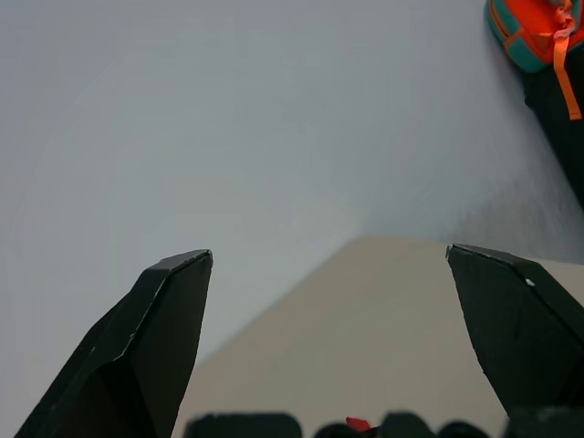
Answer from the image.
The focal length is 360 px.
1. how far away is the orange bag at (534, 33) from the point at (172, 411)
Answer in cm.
Measured point to point, the point at (172, 411) and the orange bag at (534, 33) are 102.6 centimeters apart.
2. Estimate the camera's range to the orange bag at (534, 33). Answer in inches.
From where the picture was taken, the orange bag at (534, 33) is about 31.2 inches away.
